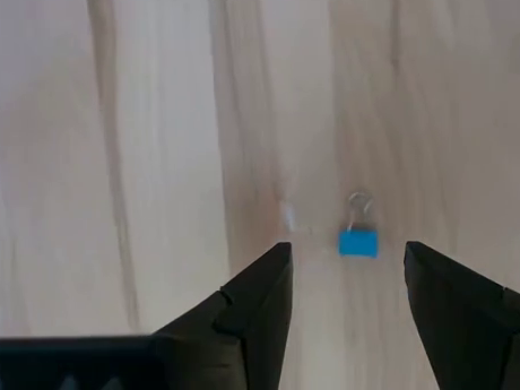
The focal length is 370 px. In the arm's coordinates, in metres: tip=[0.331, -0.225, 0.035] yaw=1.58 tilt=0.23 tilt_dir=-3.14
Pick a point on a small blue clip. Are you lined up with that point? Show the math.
Small blue clip: pixel (357, 241)
Where the gripper would land: (337, 227)
Error right in the picture ≈ 0.007 m
Error up in the picture ≈ -0.005 m
Picture right, in the arm's axes = (cos(yaw), sin(yaw)) = (cos(1.58), sin(1.58)) = (-0.009, 1.000)
Picture up, in the arm's axes = (-sin(yaw), cos(yaw)) = (-1.000, -0.009)
Move = error right · picture right + error up · picture up = 0.007 · (-0.009, 1.000) + (-0.005) · (-1.000, -0.009) = (0.005, 0.007) m
Target = tip + move = (0.331, -0.225) + (0.005, 0.007) = (0.336, -0.218) m
Length of the move = √(0.005² + 0.007²) = 0.009 m
Lined up (within 0.02 m)? 0.009 < 0.02, so yes
